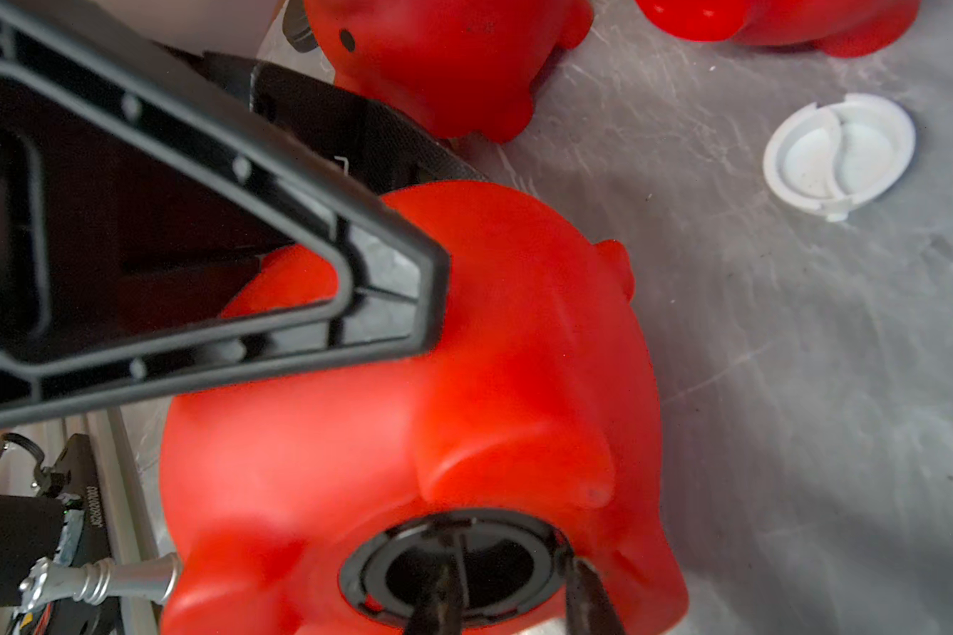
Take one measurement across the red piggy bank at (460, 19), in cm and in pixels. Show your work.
Actual size ≈ 12.3 cm
Edges: (309, 19), (591, 19)
Size in pixels = 591 - 309 = 282 px
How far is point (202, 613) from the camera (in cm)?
7.6
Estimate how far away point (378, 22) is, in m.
0.170
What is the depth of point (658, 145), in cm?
18.2
